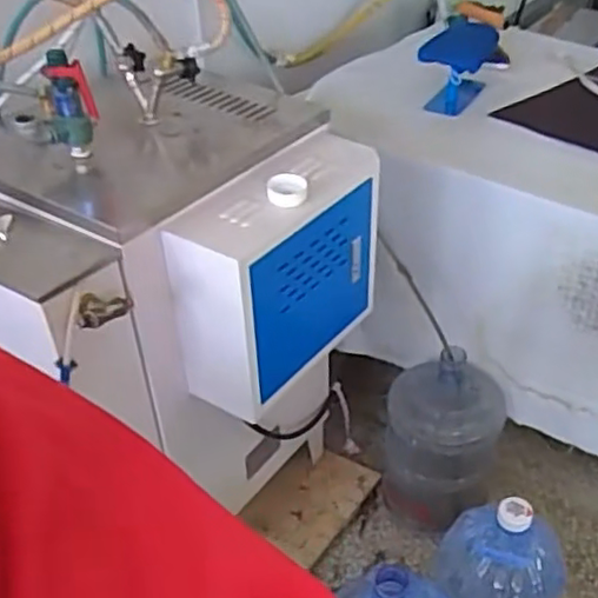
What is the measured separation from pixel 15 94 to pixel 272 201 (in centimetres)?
48.5

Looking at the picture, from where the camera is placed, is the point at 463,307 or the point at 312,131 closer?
the point at 312,131

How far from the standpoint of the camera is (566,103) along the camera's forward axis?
1.855 meters

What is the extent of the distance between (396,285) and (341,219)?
0.343 metres

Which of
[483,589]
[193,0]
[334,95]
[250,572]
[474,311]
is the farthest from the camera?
[334,95]

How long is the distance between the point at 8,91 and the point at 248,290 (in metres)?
0.528

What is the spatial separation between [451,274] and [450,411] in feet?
0.953

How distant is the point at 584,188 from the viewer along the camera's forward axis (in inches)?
57.82

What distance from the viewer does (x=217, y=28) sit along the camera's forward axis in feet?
3.893

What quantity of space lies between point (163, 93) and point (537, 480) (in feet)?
4.309

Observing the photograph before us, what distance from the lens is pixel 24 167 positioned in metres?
1.227

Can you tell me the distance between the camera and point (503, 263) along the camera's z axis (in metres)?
1.462

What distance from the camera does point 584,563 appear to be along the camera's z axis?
1.662 metres

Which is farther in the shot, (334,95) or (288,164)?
(334,95)

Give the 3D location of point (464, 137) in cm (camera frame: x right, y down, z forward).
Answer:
(38.8, -37.5, 171.7)

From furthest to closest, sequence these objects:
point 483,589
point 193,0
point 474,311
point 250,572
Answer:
point 474,311 > point 483,589 > point 193,0 > point 250,572

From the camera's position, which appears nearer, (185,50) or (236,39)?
(185,50)

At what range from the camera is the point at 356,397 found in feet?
6.775

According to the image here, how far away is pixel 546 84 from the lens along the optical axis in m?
1.918

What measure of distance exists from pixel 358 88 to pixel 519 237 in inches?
23.60

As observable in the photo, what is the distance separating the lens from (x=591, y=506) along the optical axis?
5.929 feet

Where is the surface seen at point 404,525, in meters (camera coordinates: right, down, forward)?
(0.263, 0.565, 1.781)

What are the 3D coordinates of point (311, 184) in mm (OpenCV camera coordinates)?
(24, -184, 1223)
